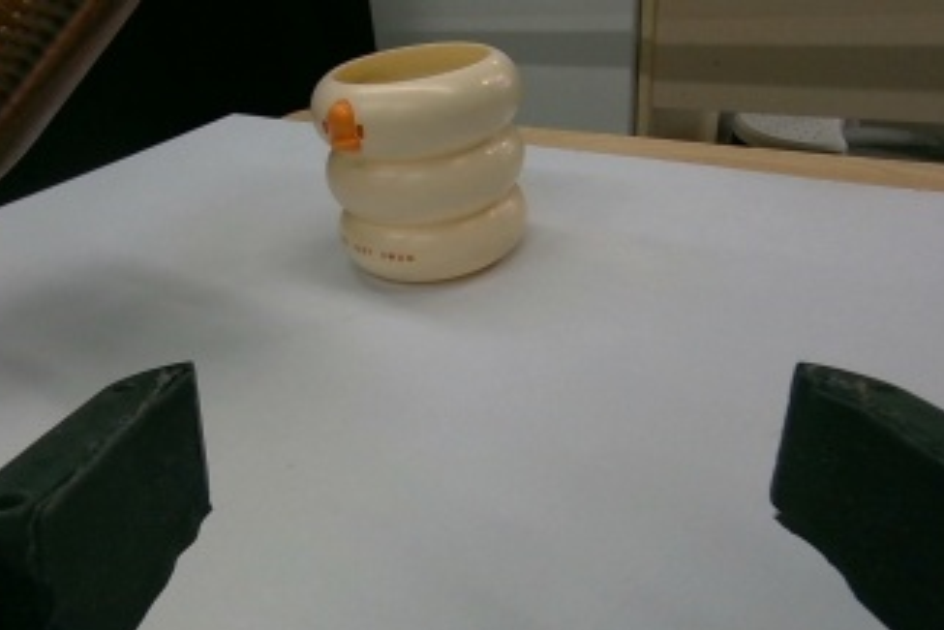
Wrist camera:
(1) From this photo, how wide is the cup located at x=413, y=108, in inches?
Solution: The cup located at x=413, y=108: about 3.8 inches.
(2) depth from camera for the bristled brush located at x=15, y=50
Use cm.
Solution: Around 24.7 centimetres.
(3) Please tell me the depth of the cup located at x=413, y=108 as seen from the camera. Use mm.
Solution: Roughly 270 millimetres.
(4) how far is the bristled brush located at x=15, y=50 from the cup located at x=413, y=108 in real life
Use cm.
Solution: Approximately 15.9 centimetres.
